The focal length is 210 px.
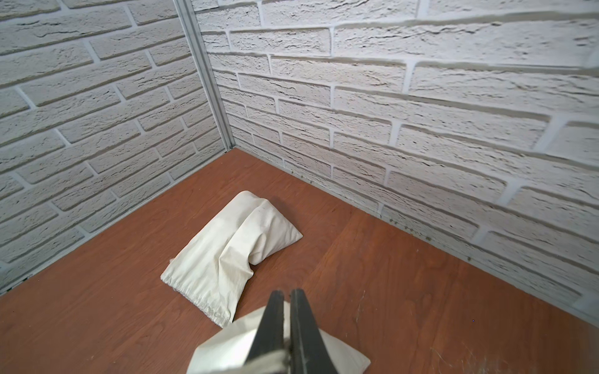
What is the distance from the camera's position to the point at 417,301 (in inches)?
13.98

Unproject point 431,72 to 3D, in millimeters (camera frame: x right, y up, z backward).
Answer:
(211, 153, -309)

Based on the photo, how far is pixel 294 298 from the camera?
0.087 meters

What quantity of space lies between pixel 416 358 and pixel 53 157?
0.837 m

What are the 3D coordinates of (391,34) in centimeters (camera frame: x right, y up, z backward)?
(15.6, 21.2, -31.9)

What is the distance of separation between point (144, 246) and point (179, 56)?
0.520 metres

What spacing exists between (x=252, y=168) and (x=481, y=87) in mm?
575

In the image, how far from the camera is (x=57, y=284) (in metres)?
0.481

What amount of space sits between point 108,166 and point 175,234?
0.283 m

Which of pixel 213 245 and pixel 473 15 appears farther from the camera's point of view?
pixel 213 245

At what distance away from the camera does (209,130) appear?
79.0 cm

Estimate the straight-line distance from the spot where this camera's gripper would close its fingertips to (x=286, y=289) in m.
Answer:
0.335

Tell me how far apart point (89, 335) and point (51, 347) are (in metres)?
0.065

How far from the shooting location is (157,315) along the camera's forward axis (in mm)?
400

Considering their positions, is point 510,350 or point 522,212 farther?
point 522,212

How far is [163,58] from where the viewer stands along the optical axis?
1.990 feet

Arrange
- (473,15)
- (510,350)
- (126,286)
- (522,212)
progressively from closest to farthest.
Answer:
(473,15) → (510,350) → (522,212) → (126,286)

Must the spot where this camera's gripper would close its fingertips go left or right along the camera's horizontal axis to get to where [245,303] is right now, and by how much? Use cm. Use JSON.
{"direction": "left", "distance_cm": 8.2}

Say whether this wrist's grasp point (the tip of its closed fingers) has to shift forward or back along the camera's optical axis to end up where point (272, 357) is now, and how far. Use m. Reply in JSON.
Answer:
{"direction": "back", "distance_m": 0.034}

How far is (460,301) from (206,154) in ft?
2.669

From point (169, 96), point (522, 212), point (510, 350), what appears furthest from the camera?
point (169, 96)

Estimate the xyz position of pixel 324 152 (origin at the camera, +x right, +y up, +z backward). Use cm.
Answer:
(9.2, 7.4, -53.9)

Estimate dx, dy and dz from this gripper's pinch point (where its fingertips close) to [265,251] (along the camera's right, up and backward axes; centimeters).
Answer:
(-4.7, -7.5, -32.3)

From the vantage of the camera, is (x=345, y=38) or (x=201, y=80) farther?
(x=201, y=80)

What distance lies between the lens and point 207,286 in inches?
15.32

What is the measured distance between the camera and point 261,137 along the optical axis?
698mm

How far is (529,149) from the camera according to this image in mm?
281
